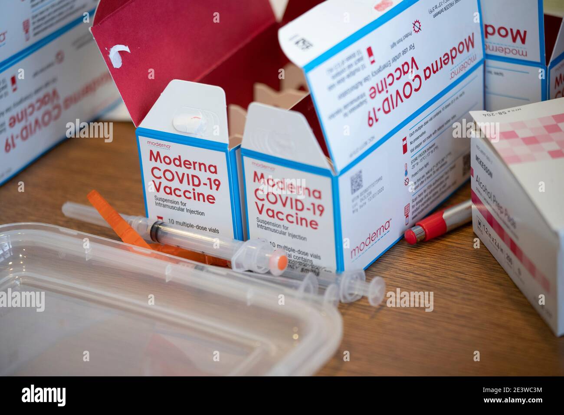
<question>Does the white vaccine carton at <191, 161> fit in 1 inch of space side to side? Return JSON.</question>
<answer>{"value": false}</answer>
<question>In this image, is the syringe barrel at <195, 240> narrower than 0.95 inches? Return JSON.</question>
<answer>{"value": true}</answer>
<question>So how far is the white vaccine carton at <191, 161> from the syringe barrel at <195, 240> in inches? Return JSON.</question>
<answer>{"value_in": 1.7}</answer>
